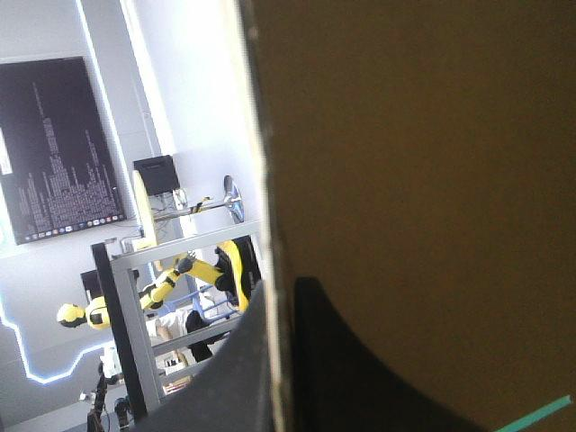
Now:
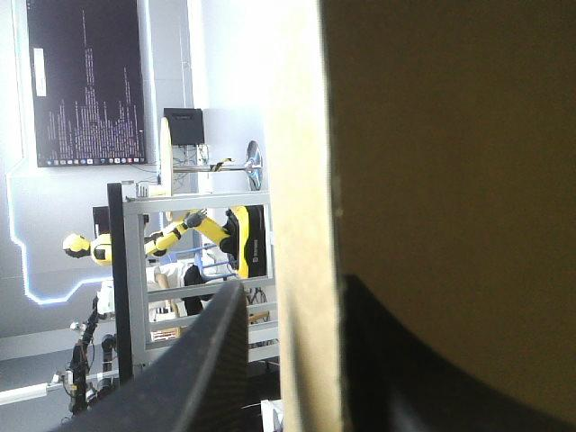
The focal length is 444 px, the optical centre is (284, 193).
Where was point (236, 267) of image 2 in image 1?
[236, 304]
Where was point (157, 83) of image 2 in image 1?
[121, 138]
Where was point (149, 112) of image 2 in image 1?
[119, 168]
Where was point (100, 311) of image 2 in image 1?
[107, 375]
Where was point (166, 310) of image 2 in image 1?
[174, 362]
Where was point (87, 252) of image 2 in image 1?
[83, 319]
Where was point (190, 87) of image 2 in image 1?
[154, 136]
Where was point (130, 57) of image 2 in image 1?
[90, 118]
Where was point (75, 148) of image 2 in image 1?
[51, 219]
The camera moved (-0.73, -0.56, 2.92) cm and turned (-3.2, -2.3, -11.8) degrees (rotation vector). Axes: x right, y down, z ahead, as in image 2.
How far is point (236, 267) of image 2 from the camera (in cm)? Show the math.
Match in image 1: (236, 304)
Lens distortion: small
With the camera's turn undone = (236, 304) rotated by (3.2, 2.3, 11.8) degrees = (236, 268)
Shift in y = 268 - 267 = 1 px, too small to triangulate
Estimated depth ~ 336.4 cm
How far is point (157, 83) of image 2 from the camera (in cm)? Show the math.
Match in image 1: (121, 138)
Lens distortion: small
With the camera's turn undone = (121, 138) rotated by (3.2, 2.3, 11.8) degrees = (156, 83)
Shift in x = 156 - 157 = -1 px, too small to triangulate
Estimated depth ~ 512.3 cm
